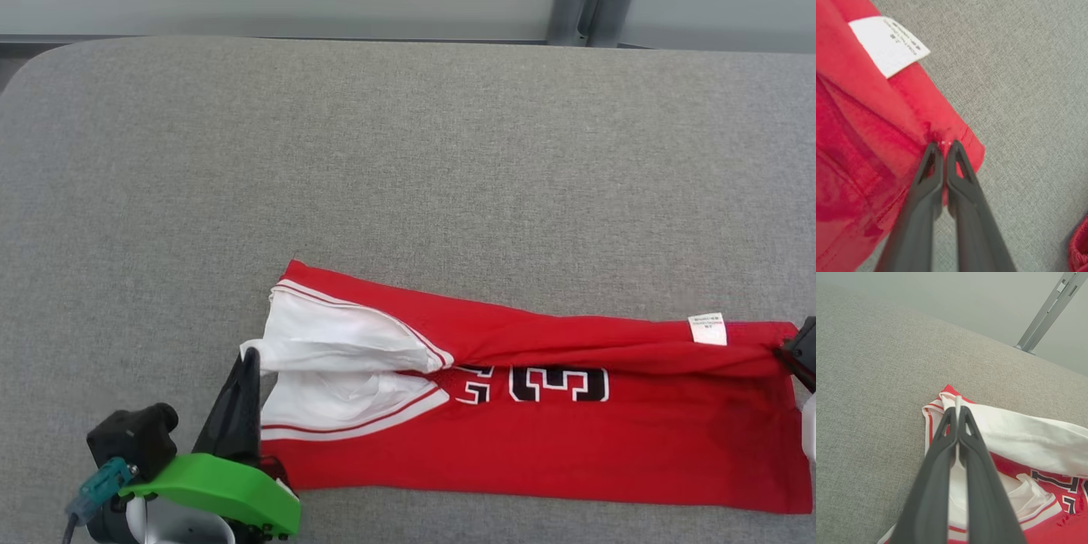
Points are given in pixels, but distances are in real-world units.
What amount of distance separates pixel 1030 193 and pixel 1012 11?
13.8cm

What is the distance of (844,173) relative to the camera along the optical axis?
0.123 m

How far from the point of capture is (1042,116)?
0.635 ft

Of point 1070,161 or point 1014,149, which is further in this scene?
point 1070,161

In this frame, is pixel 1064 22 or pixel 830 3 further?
pixel 1064 22

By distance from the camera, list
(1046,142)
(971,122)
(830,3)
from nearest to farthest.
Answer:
(830,3), (971,122), (1046,142)

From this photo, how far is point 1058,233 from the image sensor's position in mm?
202

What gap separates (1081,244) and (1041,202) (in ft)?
0.174

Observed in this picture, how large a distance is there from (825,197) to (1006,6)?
0.571 ft

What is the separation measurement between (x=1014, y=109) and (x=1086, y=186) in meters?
0.103

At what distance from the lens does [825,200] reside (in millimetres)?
118

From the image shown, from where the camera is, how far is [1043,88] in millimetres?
195

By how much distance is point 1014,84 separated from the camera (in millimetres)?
180

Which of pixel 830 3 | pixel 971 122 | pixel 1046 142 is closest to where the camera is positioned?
pixel 830 3

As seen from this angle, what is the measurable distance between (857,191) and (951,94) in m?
0.081

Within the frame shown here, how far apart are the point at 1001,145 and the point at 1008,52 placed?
68 millimetres

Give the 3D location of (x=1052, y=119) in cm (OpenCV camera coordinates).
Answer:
(8.0, -1.4, 19.9)

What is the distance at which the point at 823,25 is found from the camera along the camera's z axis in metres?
0.106

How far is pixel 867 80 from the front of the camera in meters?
0.111

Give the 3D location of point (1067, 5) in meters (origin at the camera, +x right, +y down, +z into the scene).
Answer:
(0.102, -0.115, 0.212)

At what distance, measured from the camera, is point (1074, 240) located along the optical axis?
0.197 m

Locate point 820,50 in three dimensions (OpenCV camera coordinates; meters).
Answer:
(-0.062, -0.041, 0.108)

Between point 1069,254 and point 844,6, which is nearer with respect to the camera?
point 844,6
